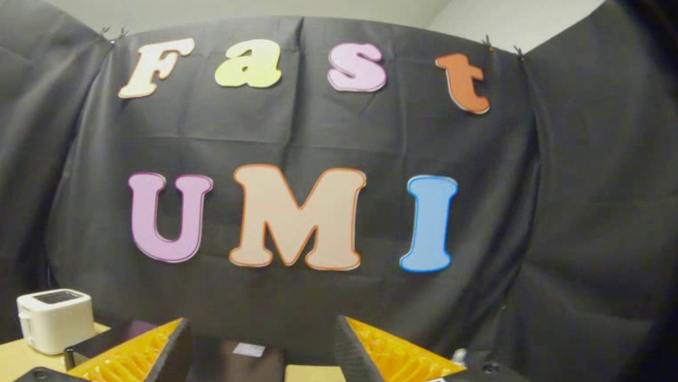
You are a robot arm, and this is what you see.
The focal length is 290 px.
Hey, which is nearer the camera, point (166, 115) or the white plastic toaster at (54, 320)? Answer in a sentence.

In this photo, of point (166, 115) and the white plastic toaster at (54, 320), the one closer to the camera is the white plastic toaster at (54, 320).

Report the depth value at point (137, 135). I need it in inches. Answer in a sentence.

The estimated depth of point (137, 135) from the camera is 30 in.

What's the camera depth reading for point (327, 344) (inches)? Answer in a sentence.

From where the picture was taken, point (327, 344) is about 28 in away.

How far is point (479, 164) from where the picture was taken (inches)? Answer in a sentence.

From where the picture was taken, point (479, 164) is about 33 in away.

